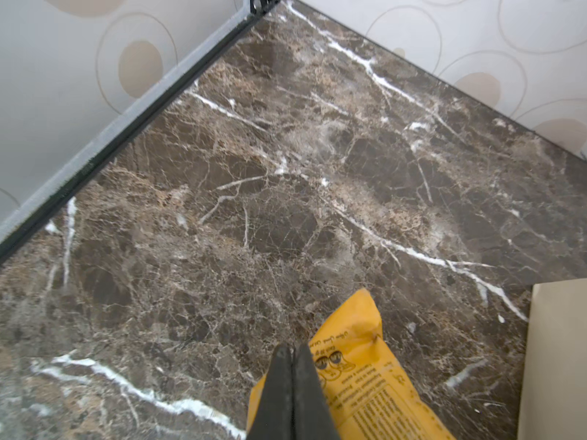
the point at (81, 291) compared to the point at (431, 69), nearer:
the point at (81, 291)
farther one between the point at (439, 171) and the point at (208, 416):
the point at (439, 171)
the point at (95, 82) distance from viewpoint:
0.237 m
